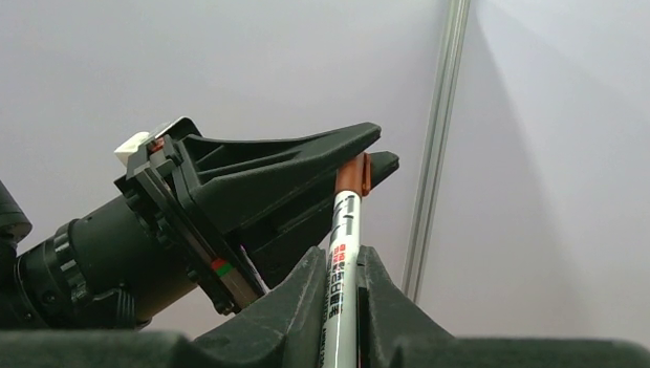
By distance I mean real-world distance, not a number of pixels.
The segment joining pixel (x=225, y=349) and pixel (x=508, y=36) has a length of 85.4 cm.
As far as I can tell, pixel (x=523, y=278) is 74.3 cm from the camera.
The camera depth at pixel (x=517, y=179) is 76.5 cm.
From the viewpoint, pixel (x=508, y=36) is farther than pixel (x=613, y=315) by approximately 16.5 cm.
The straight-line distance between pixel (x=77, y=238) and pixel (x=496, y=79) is 77.4 cm.
